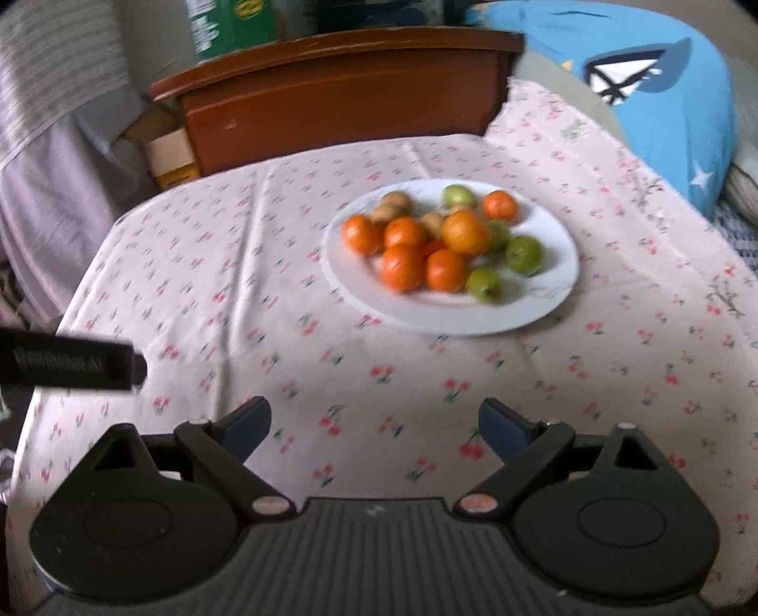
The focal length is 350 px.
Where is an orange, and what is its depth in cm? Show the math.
Location: (448, 270)
Edges: (426, 270), (469, 270)
Size in pixels = 469 − 426 = 43 px
Real size ≈ 2.9 cm
Depth = focal length × real size / size in pixels = 350 × 2.9 / 43 = 23.6 cm
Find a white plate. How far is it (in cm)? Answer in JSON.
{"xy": [422, 311], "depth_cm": 22.9}
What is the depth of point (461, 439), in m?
0.174
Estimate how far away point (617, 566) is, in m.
0.034
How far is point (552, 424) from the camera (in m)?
0.084
